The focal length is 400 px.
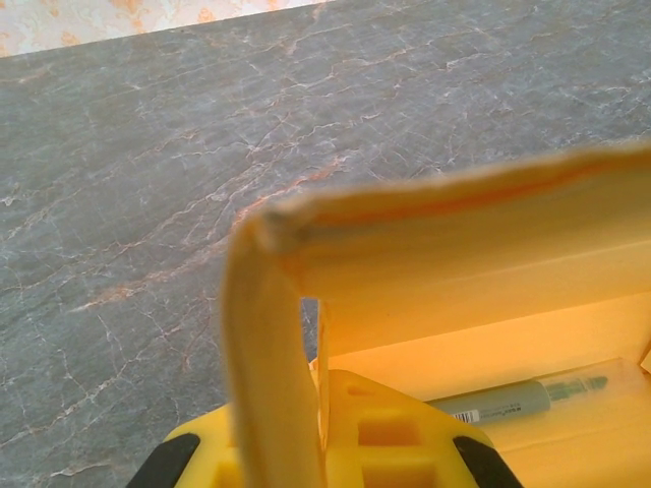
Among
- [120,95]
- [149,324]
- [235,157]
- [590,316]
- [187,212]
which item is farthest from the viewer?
[120,95]

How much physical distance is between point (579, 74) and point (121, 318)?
35.5 centimetres

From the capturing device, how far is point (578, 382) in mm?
160

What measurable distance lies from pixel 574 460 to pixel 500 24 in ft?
1.154

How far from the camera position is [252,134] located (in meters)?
0.287

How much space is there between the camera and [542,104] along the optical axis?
283 mm

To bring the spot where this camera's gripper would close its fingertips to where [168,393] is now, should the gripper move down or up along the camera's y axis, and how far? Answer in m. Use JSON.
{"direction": "down", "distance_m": 0.033}

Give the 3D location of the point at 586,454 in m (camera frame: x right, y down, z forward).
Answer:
(0.099, 0.078, 0.147)

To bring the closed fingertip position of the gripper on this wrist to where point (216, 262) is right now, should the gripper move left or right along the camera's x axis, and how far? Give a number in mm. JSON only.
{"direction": "left", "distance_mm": 59}

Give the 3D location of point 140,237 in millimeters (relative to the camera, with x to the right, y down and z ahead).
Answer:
(-107, -4, 237)

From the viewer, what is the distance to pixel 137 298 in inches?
8.33

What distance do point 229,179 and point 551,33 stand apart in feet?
0.991

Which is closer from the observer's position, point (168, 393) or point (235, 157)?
point (168, 393)

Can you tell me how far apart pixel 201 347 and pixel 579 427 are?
16.3 centimetres

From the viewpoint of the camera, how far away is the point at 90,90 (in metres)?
0.342

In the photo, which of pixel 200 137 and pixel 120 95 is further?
pixel 120 95

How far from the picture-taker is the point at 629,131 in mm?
259

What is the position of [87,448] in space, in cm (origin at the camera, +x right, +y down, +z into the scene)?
(-9.9, 8.7, 16.8)

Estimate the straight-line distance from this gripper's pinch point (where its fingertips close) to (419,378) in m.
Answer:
0.072

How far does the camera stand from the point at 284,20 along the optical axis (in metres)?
0.392

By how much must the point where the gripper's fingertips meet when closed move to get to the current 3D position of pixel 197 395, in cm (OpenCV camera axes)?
(-5.6, 3.3, 8.5)

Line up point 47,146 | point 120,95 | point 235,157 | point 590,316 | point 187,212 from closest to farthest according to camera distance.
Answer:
1. point 590,316
2. point 187,212
3. point 235,157
4. point 47,146
5. point 120,95

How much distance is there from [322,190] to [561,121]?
172mm

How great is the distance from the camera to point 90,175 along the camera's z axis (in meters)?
0.275

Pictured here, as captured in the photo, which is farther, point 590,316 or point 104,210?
point 104,210

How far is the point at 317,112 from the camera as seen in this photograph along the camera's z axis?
29.7 centimetres
